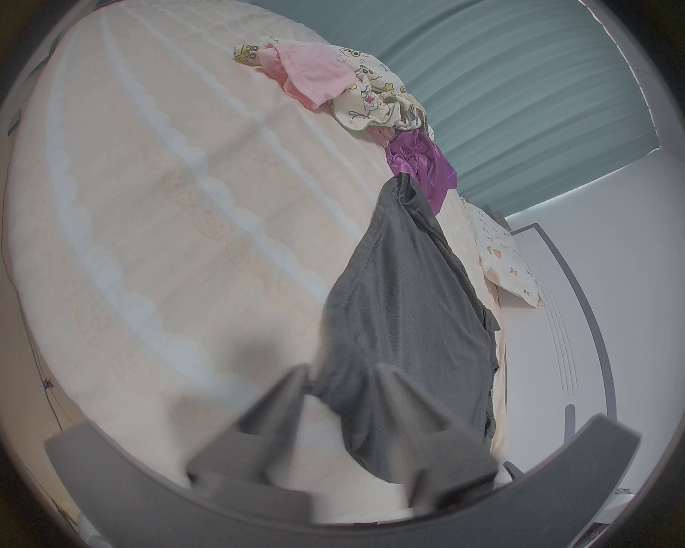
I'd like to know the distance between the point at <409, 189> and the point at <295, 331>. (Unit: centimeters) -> That's roughly 25.2 cm.
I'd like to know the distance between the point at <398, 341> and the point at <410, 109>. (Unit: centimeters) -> That's roughly 38.1 cm.
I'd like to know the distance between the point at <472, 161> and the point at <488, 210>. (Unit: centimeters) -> That's roughly 43.5 cm.
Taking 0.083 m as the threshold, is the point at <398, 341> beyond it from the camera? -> Yes.
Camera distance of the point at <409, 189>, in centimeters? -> About 25.2 cm from the camera.
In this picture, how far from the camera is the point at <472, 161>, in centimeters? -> It's 110.5 cm away.
